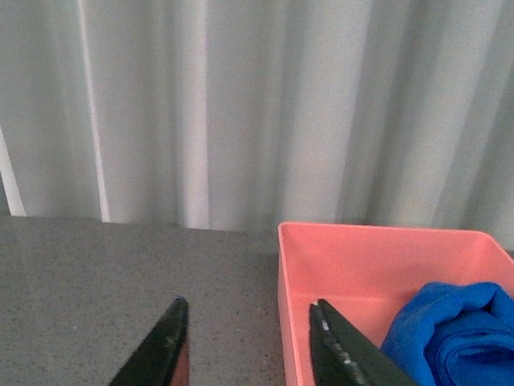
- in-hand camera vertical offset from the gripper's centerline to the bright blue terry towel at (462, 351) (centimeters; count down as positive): +22
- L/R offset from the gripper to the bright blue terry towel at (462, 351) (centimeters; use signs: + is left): -21
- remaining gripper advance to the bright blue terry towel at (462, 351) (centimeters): 19
